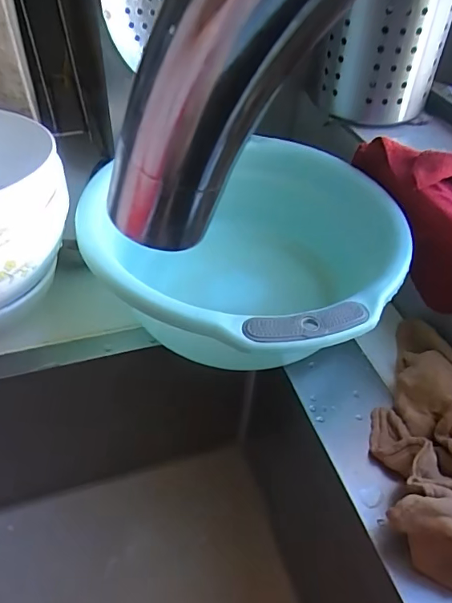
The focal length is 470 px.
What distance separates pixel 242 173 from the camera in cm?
48.7

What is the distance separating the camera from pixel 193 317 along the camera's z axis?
295 mm

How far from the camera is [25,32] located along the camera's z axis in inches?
19.86

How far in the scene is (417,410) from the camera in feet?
1.14

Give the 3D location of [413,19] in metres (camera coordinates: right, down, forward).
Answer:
(0.160, -0.240, 0.402)

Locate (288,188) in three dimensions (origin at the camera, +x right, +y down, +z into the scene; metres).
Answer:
(0.062, -0.113, 0.471)

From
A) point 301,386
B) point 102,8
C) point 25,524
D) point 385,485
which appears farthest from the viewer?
point 25,524

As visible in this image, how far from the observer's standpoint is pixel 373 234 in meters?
0.41

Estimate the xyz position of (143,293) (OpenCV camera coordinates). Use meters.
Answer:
(-0.054, -0.005, 0.308)

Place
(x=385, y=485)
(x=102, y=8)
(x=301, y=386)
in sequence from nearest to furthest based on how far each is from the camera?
(x=385, y=485), (x=301, y=386), (x=102, y=8)

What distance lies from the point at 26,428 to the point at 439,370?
354 millimetres

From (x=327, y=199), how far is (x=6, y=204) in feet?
0.92

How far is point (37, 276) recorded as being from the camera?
346 mm

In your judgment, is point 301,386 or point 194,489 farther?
point 194,489

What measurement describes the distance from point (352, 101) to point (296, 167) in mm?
87

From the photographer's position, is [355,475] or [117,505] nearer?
[355,475]

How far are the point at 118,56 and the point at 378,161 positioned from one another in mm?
265

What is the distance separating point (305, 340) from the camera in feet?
0.95

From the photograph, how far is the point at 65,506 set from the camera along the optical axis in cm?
50.1

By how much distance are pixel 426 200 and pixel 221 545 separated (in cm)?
39.4

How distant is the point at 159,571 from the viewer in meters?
0.47

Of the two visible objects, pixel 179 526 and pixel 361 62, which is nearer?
pixel 361 62

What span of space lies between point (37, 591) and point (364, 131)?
1.819 ft
